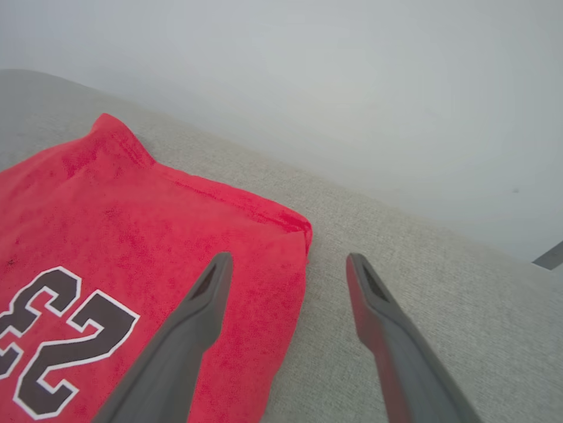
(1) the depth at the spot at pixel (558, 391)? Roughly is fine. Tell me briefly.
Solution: Looks like 19 cm.
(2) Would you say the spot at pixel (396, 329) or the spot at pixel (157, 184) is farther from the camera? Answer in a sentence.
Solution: That's the spot at pixel (157, 184).
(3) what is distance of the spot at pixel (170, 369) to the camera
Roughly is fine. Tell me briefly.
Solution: About 6 cm.
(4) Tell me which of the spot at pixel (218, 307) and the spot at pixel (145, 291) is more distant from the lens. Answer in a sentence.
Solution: The spot at pixel (145, 291) is the farther one.
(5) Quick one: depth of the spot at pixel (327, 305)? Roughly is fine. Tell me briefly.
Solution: About 21 cm.
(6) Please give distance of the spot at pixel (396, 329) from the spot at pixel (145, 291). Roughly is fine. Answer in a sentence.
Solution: My estimate is 19 cm.
